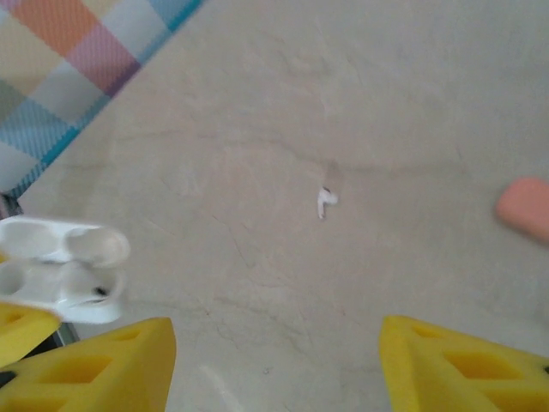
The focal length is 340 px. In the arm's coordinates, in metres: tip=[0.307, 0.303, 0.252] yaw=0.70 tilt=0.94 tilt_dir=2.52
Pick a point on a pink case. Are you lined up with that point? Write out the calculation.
Pink case: pixel (525, 209)
Spot straight below the gripper: (365, 355)
Gap right in the image ≈ 0.146 m
Gap up in the image ≈ 0.107 m
Image right, in the arm's axes = (cos(yaw), sin(yaw)) = (cos(0.70), sin(0.70)) = (0.765, 0.644)
Image up, in the arm's axes = (-sin(yaw), cos(yaw)) = (-0.644, 0.765)
Move = gap right × image right + gap up × image up = 0.146 × (0.765, 0.644) + 0.107 × (-0.644, 0.765) = (0.043, 0.176) m
Target = tip + move = (0.307, 0.303) + (0.043, 0.176) = (0.350, 0.479) m
Distance to move = √(0.043² + 0.176²) = 0.181 m
Lined up (within 0.02 m)? 0.181 ≥ 0.02, so no
